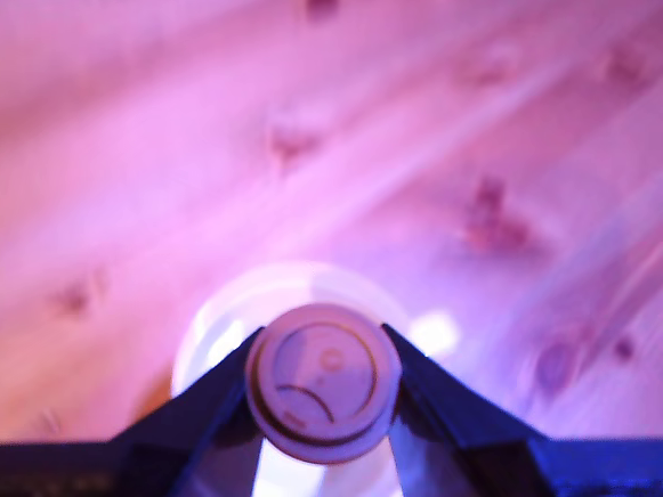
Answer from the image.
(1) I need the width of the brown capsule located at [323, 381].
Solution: approx. 3.0 centimeters
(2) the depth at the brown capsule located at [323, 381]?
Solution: approx. 9.5 centimeters
